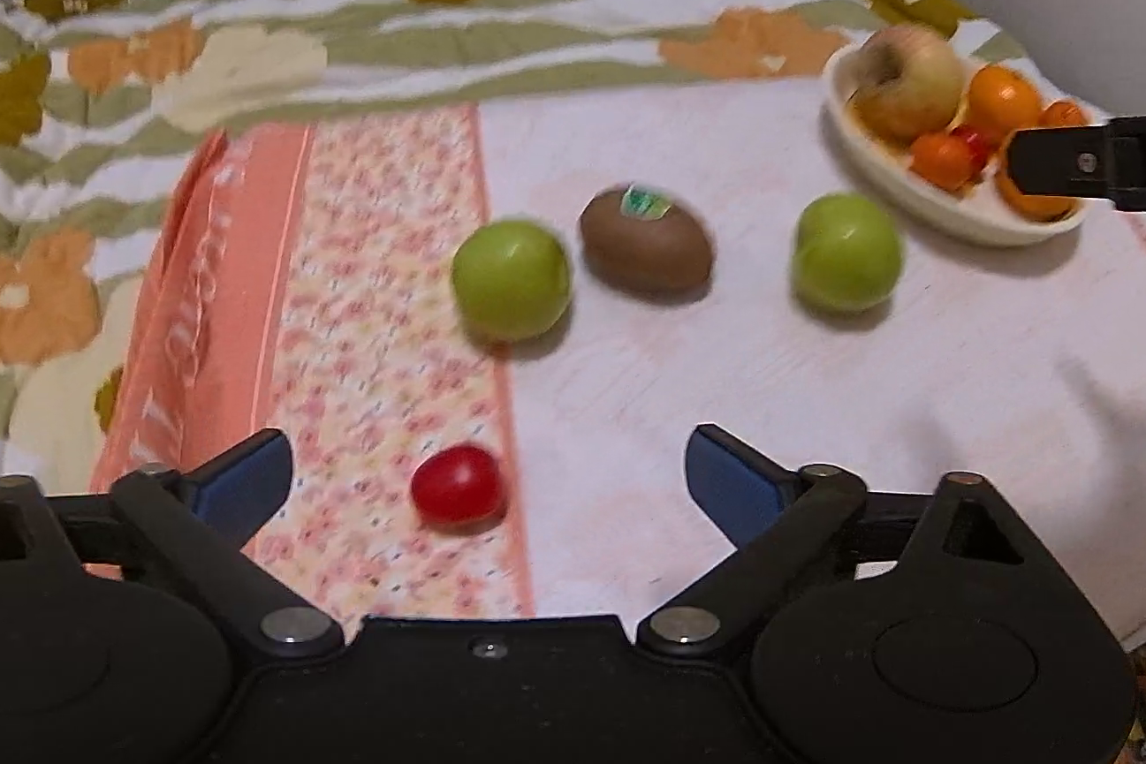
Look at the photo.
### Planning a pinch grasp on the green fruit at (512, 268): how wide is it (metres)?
0.050 metres

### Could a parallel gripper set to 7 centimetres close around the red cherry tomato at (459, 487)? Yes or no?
yes

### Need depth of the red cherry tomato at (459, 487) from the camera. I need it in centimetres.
23.1 centimetres

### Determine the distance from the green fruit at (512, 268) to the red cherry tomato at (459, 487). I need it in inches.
3.6 inches

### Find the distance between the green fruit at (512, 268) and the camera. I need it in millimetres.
267 millimetres

